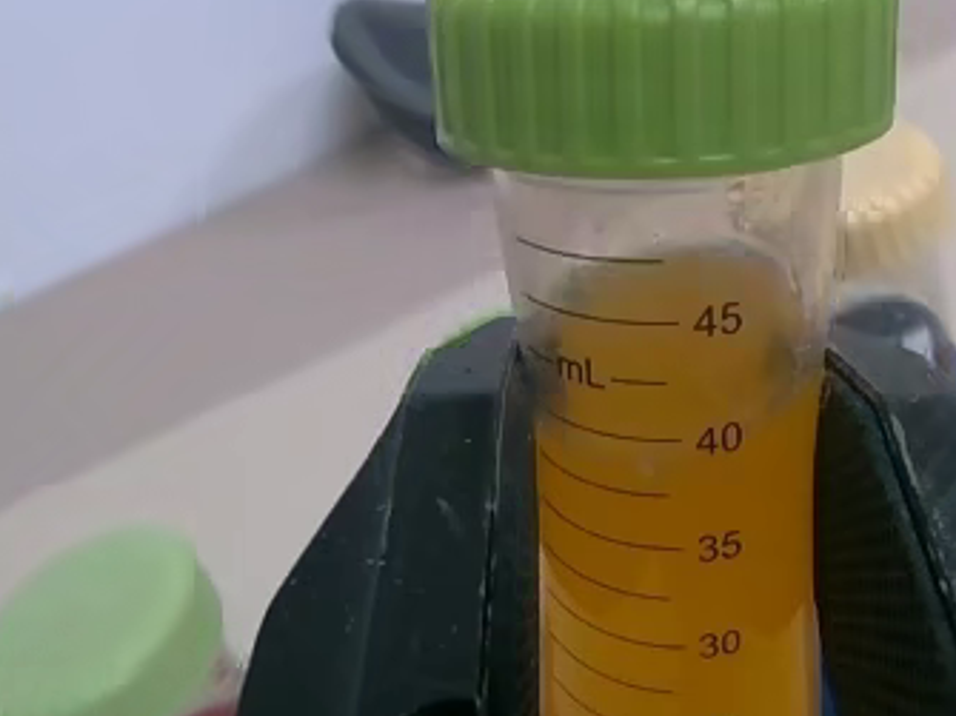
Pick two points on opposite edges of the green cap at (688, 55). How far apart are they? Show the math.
Physical size ≈ 3.1 cm
Opposite edges: (434, 65), (893, 48)
Apparent size = √((893 − 434)² + (65 − 48)²) = 459 px
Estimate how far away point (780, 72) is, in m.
0.070
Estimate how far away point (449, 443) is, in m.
0.076
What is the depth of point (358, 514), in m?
0.070
